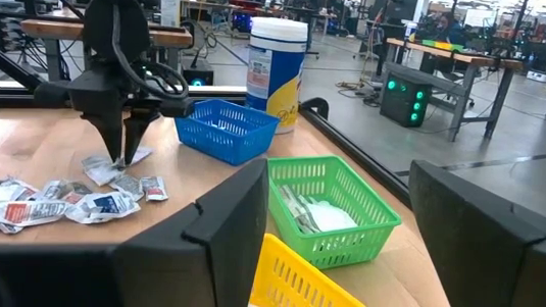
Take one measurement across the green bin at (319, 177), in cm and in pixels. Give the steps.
Actual span ~ 16.6 cm
Edge pixels: (271, 158), (372, 259)
Span in pixels = sqrt((372 - 271)**2 + (259 - 158)**2) = 143 px
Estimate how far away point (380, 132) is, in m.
2.893
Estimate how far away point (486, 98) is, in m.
3.863
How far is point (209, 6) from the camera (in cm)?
375.8
